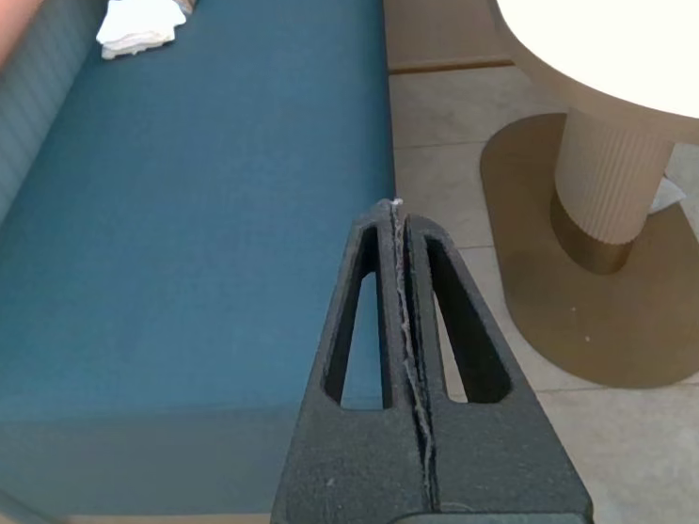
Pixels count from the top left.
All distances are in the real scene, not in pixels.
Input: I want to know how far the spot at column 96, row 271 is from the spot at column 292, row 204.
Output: 24.1 centimeters
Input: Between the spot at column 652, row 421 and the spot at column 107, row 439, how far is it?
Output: 83.3 centimeters
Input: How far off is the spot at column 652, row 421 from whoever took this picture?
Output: 100.1 centimeters
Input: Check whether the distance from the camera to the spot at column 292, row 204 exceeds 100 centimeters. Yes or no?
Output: No
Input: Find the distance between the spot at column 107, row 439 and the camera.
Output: 62.5 centimeters
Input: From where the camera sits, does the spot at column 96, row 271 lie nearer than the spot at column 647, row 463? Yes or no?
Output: Yes
